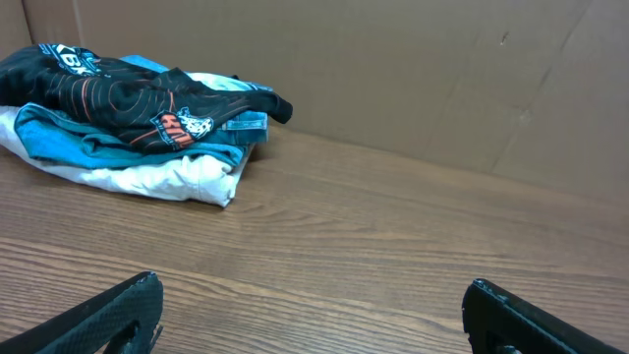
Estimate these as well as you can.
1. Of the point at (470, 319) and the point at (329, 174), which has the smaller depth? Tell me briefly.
The point at (470, 319), I think.
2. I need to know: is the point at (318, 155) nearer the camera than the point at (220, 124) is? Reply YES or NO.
NO
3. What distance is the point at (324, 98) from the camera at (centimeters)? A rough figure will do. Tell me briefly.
Roughly 59 cm from the viewpoint.
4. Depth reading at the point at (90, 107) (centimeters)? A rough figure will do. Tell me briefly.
I'd say 34 cm.
